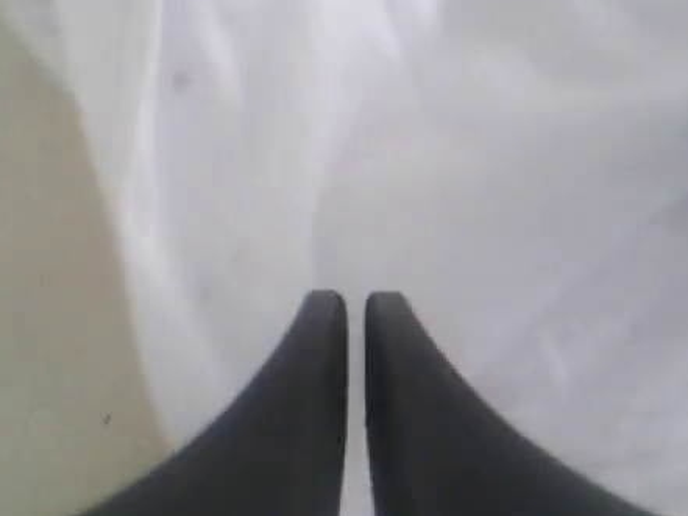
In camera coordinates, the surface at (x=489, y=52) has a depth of 21.3 centimeters.
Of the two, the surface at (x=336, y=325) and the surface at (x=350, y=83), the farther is the surface at (x=350, y=83).
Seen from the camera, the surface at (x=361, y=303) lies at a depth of 20.7 centimeters.
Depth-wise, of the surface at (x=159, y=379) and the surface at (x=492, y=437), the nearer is the surface at (x=492, y=437).
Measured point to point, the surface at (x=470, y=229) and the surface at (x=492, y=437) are 13.5 centimeters apart.
